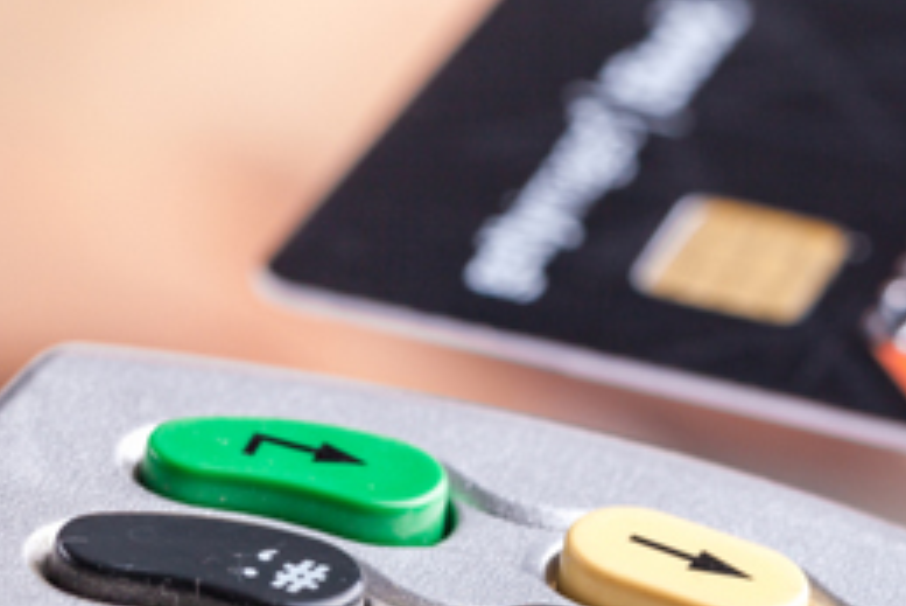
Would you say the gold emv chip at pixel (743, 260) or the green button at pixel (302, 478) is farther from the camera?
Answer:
Out of the gold emv chip at pixel (743, 260) and the green button at pixel (302, 478), the one further from the camera is the gold emv chip.
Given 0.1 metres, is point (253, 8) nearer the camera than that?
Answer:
No
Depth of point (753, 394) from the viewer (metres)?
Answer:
In this image, the depth of point (753, 394) is roughly 0.182 metres.
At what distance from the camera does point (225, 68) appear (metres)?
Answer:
Point (225, 68) appears at a camera distance of 0.226 metres.
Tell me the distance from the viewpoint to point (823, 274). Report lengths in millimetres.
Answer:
The camera sees point (823, 274) at a depth of 190 millimetres.
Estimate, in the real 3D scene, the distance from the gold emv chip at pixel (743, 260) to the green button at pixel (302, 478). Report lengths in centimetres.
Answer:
The distance separating the gold emv chip at pixel (743, 260) and the green button at pixel (302, 478) is roughly 3.8 centimetres.
